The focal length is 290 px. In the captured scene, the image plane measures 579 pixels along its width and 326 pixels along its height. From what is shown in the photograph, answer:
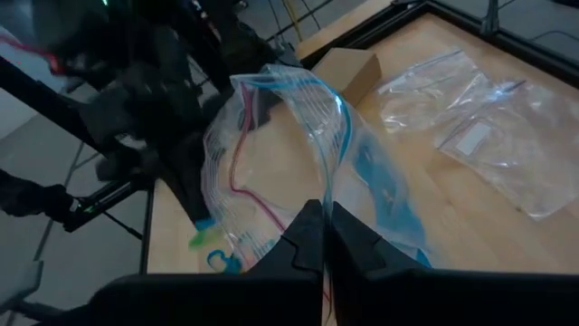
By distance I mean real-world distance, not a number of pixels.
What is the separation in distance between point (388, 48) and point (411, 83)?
0.427ft

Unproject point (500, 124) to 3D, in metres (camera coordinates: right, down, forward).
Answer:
(0.274, -0.052, 0.383)

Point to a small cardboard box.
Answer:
(348, 67)

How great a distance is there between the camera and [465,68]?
47.0 centimetres

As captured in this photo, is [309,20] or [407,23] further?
[309,20]

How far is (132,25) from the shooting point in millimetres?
255

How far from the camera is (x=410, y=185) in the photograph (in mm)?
400

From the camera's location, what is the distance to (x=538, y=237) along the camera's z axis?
0.300 metres

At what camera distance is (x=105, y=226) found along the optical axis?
194.6 centimetres

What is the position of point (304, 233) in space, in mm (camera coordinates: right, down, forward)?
(3, 18, 77)

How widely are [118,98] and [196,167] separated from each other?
87 mm

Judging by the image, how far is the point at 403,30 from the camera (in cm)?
60.2

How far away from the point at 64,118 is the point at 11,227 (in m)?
2.967

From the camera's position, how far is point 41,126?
12.966 feet

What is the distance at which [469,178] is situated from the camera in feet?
1.205

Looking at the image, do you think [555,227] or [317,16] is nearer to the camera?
[555,227]

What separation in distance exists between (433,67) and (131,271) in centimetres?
172.4

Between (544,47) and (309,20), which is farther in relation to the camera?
(309,20)
